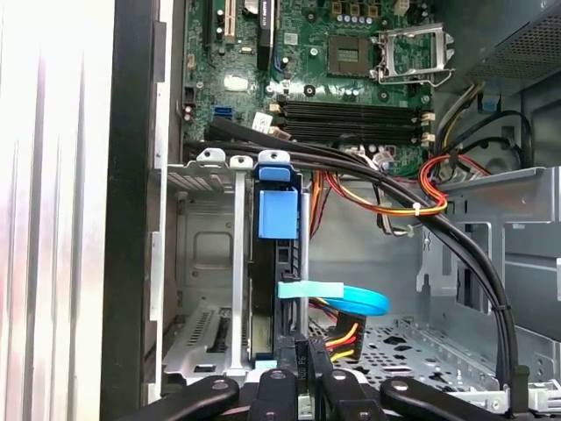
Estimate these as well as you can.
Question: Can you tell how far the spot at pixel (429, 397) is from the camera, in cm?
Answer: 10.0 cm.

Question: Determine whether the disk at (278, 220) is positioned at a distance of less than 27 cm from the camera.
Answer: Yes.

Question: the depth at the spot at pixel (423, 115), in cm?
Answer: 33.1 cm.

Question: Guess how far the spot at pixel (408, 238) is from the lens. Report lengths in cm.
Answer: 36.1 cm.

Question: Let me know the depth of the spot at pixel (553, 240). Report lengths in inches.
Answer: 8.1 in.

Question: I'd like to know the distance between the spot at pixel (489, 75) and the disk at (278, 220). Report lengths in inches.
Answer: 10.6 in.

